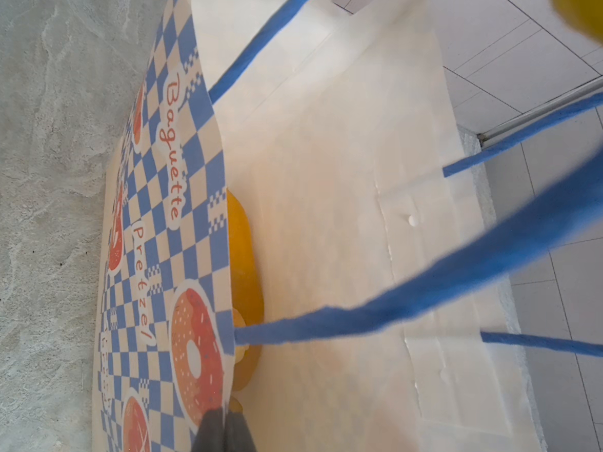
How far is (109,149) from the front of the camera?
0.34 meters

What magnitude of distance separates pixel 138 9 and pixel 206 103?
1.350 ft

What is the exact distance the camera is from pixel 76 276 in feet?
0.96

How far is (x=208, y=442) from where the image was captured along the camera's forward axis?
75mm

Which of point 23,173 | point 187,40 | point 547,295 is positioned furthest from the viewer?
point 547,295

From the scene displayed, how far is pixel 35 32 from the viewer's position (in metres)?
0.32

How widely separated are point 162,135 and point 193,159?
33 mm

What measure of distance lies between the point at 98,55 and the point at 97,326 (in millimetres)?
289

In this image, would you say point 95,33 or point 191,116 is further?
point 95,33

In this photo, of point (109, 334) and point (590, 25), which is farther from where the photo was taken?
point (109, 334)

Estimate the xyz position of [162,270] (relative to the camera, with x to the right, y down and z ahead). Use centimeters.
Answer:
(-6.0, 1.8, 13.9)

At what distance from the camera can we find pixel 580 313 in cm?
81.5

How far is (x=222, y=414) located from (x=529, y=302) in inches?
36.89

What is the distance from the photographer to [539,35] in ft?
2.23

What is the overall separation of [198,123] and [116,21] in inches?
15.28

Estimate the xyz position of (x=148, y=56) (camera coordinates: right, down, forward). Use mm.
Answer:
(-194, -201, 399)

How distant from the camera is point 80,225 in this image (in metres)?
0.30

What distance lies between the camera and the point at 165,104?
138mm

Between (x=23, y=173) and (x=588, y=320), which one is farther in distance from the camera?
(x=588, y=320)

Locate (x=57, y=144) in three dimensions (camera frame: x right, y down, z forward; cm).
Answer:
(-25.1, -8.0, 30.7)

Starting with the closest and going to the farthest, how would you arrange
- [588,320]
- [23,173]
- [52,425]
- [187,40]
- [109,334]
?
[187,40] → [109,334] → [52,425] → [23,173] → [588,320]

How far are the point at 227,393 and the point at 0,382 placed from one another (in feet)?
0.91

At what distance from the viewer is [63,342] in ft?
0.90
